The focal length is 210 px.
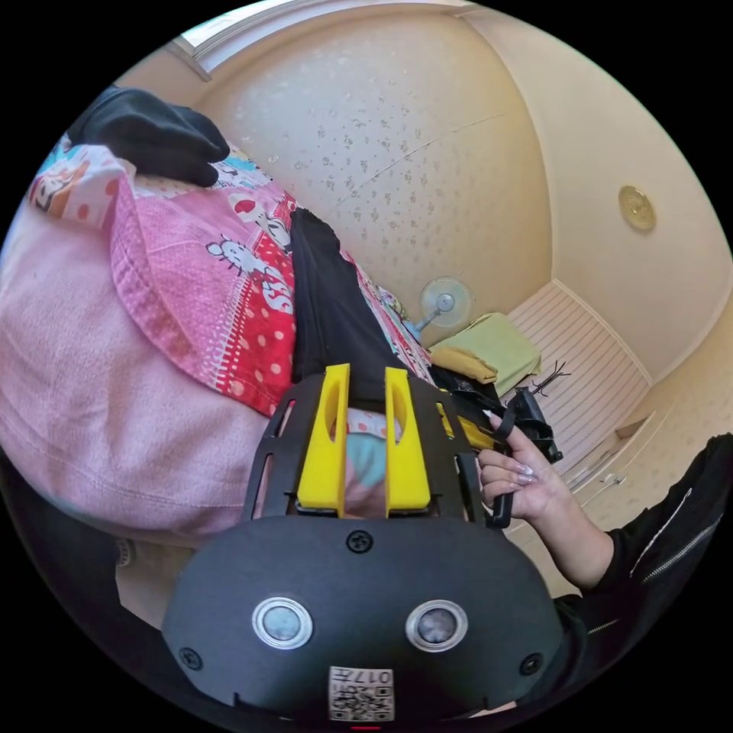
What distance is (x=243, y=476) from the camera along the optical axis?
0.305ft

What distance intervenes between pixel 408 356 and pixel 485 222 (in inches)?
65.51

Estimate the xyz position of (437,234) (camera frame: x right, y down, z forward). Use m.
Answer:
(0.555, -1.151, 1.513)

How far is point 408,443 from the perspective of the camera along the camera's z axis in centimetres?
8.0

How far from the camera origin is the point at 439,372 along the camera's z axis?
3.729 ft

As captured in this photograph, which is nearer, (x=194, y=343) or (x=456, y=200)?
(x=194, y=343)

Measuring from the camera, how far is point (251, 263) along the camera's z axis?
0.192 metres

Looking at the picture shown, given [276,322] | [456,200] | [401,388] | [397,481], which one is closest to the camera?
[397,481]

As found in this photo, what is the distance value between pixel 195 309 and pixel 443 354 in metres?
1.152

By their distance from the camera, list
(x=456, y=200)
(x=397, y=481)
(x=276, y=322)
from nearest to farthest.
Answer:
(x=397, y=481) < (x=276, y=322) < (x=456, y=200)

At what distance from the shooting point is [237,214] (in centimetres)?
24.5

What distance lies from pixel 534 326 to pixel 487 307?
72.7cm

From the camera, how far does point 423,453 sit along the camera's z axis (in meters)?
0.077

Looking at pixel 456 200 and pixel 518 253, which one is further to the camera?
pixel 518 253

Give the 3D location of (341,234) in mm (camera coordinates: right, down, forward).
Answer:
(-205, -992, 1340)

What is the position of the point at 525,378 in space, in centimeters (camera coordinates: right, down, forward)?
(185.5, 4.3, 219.4)

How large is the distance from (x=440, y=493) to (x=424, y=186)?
184.2cm

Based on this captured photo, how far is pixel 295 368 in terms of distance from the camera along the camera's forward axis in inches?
6.48

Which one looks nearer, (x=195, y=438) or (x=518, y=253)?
(x=195, y=438)

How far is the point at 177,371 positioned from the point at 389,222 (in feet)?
5.633

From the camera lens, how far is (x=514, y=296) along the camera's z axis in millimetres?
2286

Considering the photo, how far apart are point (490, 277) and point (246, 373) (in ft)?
8.289

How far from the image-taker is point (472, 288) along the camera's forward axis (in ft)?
6.626
